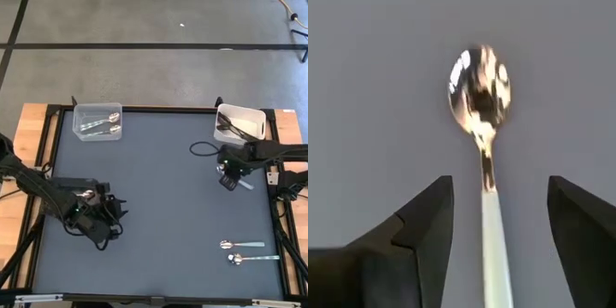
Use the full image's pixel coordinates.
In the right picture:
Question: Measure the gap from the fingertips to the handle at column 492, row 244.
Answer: 69 millimetres

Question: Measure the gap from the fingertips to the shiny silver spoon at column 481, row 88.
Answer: 64 millimetres

